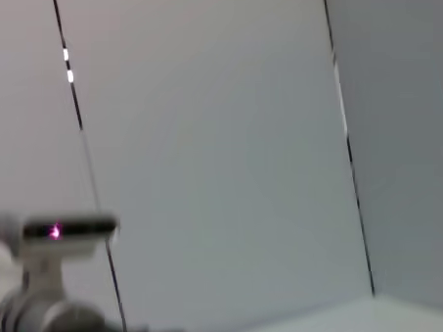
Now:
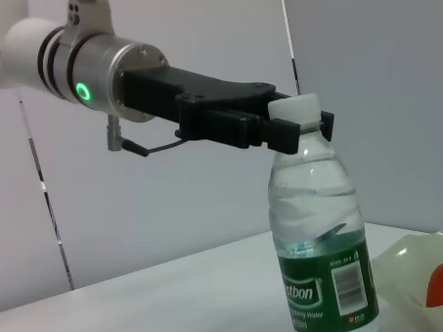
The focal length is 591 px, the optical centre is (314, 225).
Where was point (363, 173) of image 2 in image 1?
[416, 258]
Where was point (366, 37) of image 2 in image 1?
[420, 131]
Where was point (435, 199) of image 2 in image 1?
out of view
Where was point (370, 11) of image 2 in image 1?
[424, 107]
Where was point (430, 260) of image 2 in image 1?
out of view
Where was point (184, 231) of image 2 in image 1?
[240, 309]
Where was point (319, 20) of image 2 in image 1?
[375, 111]
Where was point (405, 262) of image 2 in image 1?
out of view
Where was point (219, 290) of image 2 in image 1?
out of view
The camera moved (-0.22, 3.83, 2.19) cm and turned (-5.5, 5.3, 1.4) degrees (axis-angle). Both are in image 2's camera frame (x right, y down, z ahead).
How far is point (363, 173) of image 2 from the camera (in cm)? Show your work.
Match in image 1: (416, 258)
Lens distortion: small
Corrected for the turn = (416, 258) rotated by (5.5, -5.3, -1.4) degrees = (360, 199)
Parallax in y = 199 - 173 = 26 px
Pixels from centre = 199 - 225 = -26 px
Depth = (focal length * move down - pixels from centre * move ahead) / parallax = (591 * 3.83 - (-26) * 2.19) / 26 = (2263.53 - (-56.94)) / 26 = 2320.47 / 26 = 89.2 cm
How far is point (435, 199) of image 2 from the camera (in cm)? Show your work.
Match in image 1: out of view, so can't triangulate
Estimated depth ≈ 76.4 cm
